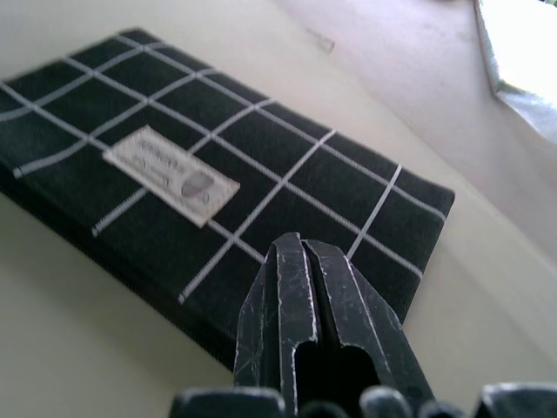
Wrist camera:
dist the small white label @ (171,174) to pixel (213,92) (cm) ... 6.0
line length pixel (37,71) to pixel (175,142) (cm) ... 8.4
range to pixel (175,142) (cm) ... 15.6
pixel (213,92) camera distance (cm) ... 18.0
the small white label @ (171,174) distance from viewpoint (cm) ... 14.5
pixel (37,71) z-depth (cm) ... 17.0
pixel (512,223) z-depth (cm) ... 17.1
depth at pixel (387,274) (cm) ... 13.6
